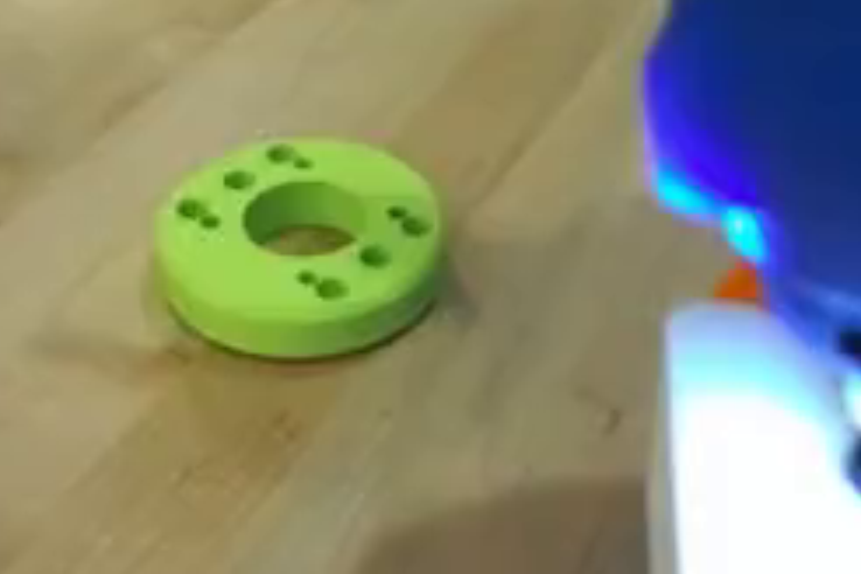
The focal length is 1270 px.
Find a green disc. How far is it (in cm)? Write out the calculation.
Position in the image: (302, 229)
Edge pixels: (155, 250), (442, 250)
Size in the image = 442 − 155 = 287 px
Real size ≈ 8.5 cm
Depth = focal length × real size / size in the image = 1270 × 8.5 / 287 = 37.6 cm
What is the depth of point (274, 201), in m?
0.409
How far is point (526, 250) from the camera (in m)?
0.427
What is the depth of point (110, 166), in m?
0.440
